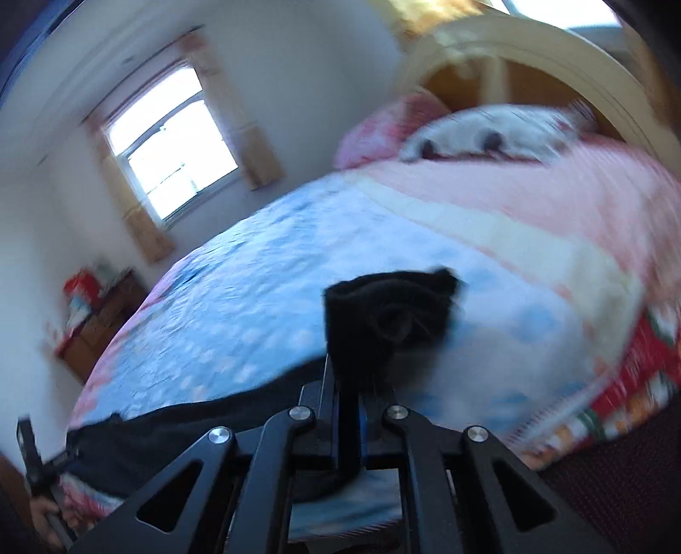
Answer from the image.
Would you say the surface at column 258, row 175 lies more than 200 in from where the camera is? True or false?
false
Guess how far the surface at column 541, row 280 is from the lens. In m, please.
0.152 m
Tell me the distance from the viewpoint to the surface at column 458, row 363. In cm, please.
15.4 cm
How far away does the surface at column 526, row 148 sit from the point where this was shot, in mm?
399 mm
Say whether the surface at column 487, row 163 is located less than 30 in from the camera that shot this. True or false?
true
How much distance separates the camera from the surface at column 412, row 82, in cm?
105.9 cm
